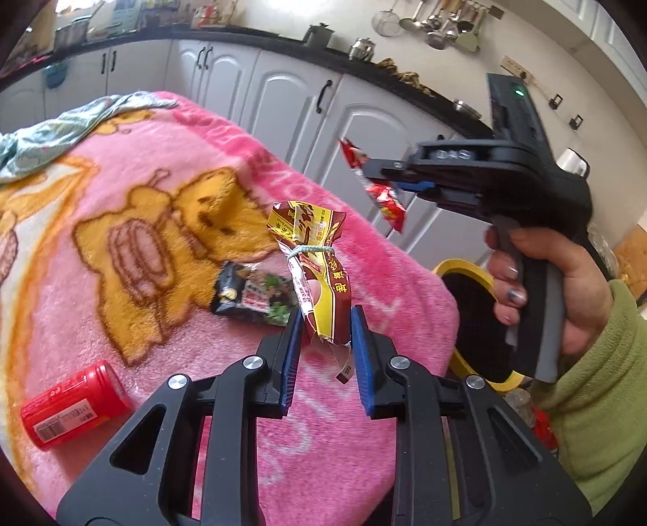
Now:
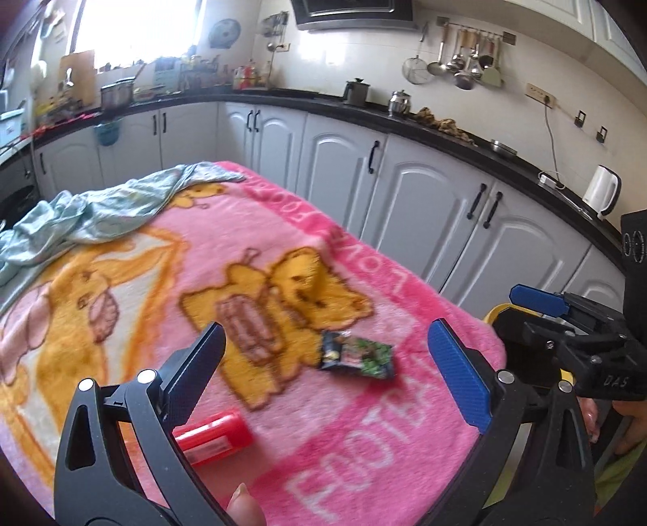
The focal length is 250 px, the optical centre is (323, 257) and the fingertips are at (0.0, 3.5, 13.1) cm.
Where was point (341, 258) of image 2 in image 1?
[263, 182]
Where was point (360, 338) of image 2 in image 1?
[271, 274]
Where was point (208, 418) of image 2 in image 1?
[75, 374]
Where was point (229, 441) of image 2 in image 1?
[91, 406]
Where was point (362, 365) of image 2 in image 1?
[269, 310]
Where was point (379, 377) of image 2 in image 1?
[291, 327]
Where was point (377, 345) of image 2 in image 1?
[292, 285]
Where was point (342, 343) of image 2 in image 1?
[245, 279]
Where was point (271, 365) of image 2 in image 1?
[156, 306]
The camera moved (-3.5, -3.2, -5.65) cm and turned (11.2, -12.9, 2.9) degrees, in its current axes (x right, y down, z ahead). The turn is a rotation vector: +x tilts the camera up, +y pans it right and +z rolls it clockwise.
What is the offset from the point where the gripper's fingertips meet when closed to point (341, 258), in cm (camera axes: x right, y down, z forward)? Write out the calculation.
Same point in image 1: (263, 182)
Lens distortion: too large to triangulate
Estimated depth ≈ 37.2 cm
Right of the camera = (x - centre x) · depth / focal length = (341 - 323) · 37.2 / 250 = 2.7 cm
Down from the camera = (y - centre y) · depth / focal length = (258 - 257) · 37.2 / 250 = 0.1 cm
Offset = (right, down, depth) - fingertips = (2.7, 0.1, 37.2) - (0.0, 3.5, 13.1) = (2.7, -3.4, 24.1) cm
Between the fingers? no
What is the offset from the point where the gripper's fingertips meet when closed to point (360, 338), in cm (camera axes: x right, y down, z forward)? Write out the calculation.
Same point in image 1: (271, 274)
Lens distortion: too large to triangulate
Estimated depth ≈ 25.2 cm
Right of the camera ≈ 4.0 cm
Down from the camera ≈ 8.5 cm
Offset = (right, down, depth) - fingertips = (4.0, 8.5, 25.2) - (0.0, 3.5, 13.1) = (4.0, 5.0, 12.1) cm
Between the fingers? no
